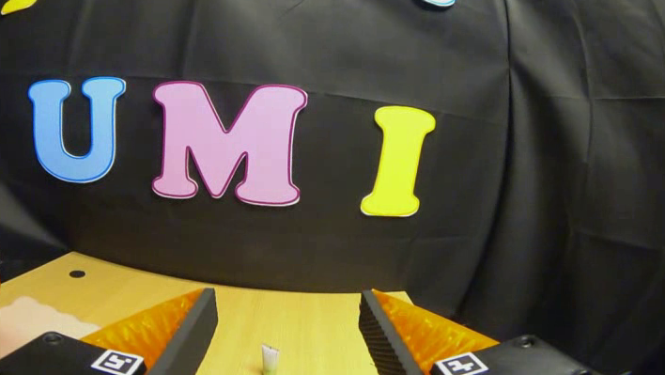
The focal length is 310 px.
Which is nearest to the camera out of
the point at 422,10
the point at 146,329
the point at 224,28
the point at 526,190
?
the point at 146,329

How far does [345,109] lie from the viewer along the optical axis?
652 mm

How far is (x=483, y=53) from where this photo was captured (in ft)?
2.268

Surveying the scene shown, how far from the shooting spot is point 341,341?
0.608 metres

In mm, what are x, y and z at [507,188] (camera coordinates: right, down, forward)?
(517, 16, 776)

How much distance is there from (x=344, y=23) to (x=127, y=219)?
783mm

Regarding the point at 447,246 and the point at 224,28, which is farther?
the point at 447,246

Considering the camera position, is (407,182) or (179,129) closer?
(179,129)

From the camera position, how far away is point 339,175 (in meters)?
0.689

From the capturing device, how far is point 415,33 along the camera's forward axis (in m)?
0.640

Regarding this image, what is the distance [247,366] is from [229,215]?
0.397m

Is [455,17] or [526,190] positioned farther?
[526,190]

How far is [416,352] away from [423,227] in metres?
0.714

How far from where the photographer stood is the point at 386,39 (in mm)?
631

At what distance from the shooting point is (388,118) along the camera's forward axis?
0.671 meters

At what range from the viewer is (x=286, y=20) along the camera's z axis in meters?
0.581

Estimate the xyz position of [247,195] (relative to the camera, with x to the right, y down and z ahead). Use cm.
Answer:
(-19.3, 2.4, 66.6)

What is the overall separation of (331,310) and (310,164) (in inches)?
17.31

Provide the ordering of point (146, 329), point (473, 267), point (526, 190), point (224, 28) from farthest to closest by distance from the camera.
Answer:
point (473, 267) → point (526, 190) → point (224, 28) → point (146, 329)

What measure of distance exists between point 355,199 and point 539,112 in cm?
62.1

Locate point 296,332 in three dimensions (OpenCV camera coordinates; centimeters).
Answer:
(-7.1, 39.0, 63.2)

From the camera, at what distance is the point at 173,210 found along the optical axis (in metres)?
0.652

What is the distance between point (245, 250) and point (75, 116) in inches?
23.34
